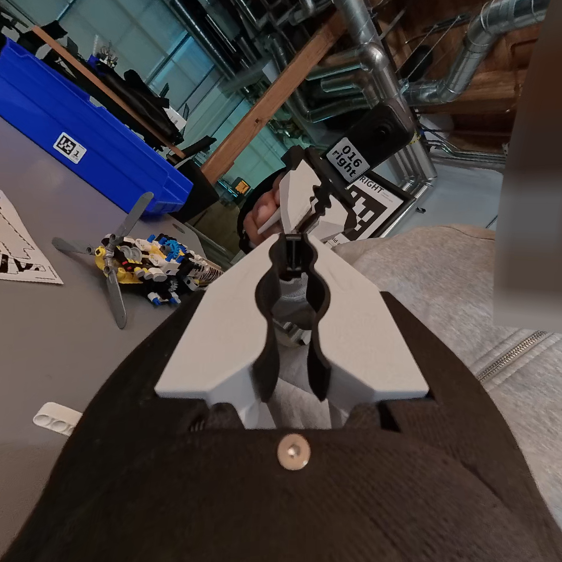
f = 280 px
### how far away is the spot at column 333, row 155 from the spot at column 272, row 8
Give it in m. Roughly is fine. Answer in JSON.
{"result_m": 4.5}

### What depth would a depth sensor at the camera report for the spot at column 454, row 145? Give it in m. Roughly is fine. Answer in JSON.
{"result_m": 3.1}

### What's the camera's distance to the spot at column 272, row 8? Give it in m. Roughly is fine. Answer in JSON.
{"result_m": 3.3}

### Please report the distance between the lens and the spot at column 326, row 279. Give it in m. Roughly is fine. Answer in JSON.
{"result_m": 0.1}

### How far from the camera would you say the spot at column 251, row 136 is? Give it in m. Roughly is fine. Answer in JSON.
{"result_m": 2.8}

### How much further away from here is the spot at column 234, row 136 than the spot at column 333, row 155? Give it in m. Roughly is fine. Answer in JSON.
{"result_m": 2.4}

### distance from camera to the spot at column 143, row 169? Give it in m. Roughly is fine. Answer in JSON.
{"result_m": 0.5}

